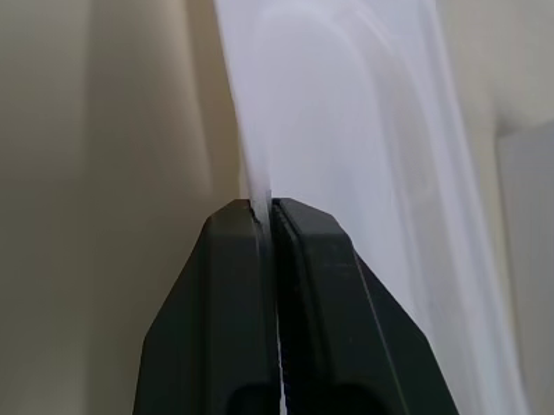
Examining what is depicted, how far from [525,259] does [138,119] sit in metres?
0.128

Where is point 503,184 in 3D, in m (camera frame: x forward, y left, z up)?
(0.186, -0.073, 0.008)

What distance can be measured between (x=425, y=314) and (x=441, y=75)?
7.2 centimetres

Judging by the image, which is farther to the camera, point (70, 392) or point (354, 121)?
point (354, 121)

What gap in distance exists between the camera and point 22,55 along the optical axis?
9.1 centimetres

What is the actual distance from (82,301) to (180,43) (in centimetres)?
5.8

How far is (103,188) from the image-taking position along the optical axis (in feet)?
0.314

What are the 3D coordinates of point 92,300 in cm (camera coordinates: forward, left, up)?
(8.9, 3.1, -1.5)

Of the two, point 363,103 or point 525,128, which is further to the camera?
point 525,128

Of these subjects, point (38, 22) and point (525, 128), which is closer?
point (38, 22)

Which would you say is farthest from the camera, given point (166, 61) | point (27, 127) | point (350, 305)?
point (166, 61)

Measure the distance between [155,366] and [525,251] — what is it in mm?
145

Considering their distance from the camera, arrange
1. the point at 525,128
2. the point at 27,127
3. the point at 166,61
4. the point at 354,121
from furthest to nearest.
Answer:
the point at 525,128 > the point at 354,121 > the point at 166,61 > the point at 27,127

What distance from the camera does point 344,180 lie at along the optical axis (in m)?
0.140

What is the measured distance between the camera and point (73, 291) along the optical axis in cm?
8.7

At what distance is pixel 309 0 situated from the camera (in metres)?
0.147

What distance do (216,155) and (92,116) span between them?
0.089 feet

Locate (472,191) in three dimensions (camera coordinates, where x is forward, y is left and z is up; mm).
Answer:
(166, -56, 5)

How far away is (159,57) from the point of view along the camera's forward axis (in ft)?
0.361

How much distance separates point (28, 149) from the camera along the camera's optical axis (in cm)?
8.8

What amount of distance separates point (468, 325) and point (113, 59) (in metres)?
0.114

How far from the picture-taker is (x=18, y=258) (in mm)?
83

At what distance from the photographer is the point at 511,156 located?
186mm
